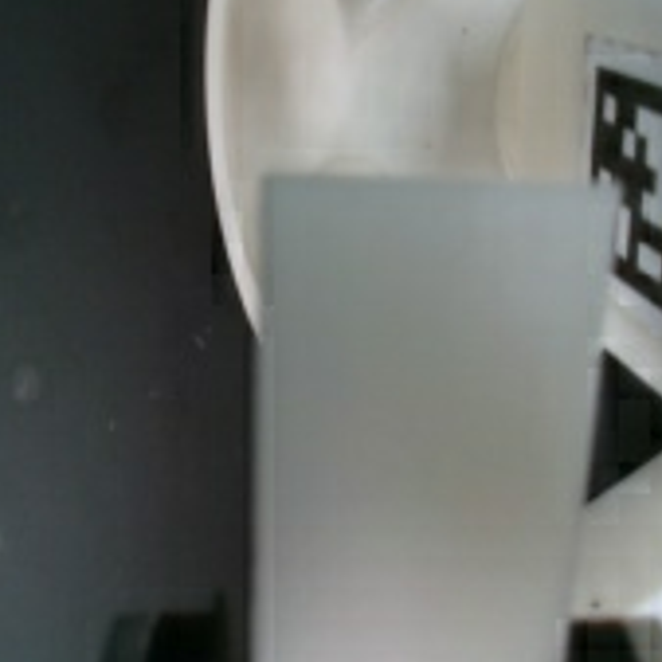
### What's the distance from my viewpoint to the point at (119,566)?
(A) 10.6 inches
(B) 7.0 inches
B

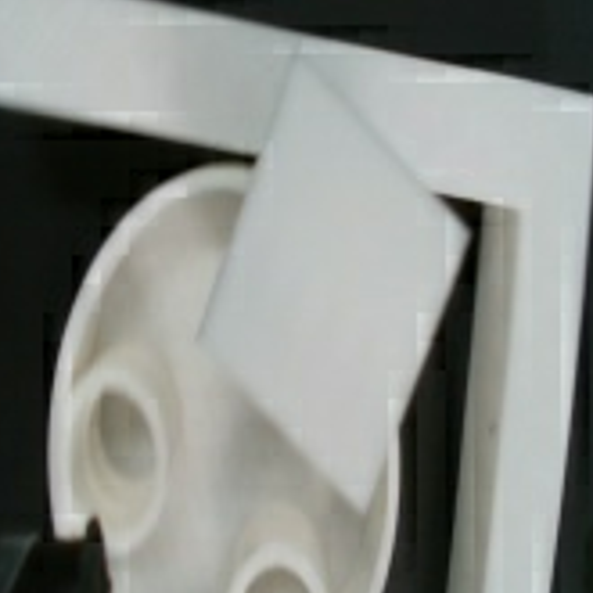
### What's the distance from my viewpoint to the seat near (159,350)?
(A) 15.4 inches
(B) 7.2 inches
B

